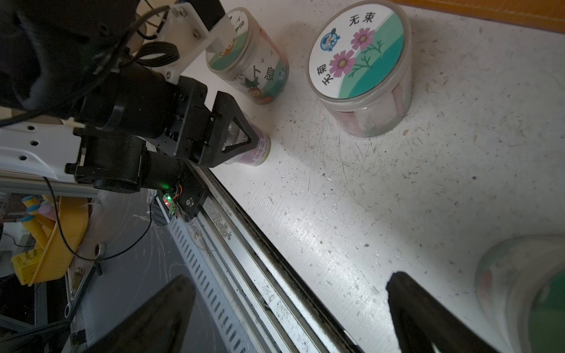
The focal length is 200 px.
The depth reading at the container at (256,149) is eleven inches.
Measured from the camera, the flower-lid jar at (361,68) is six inches away.
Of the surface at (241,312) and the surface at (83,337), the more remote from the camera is the surface at (83,337).
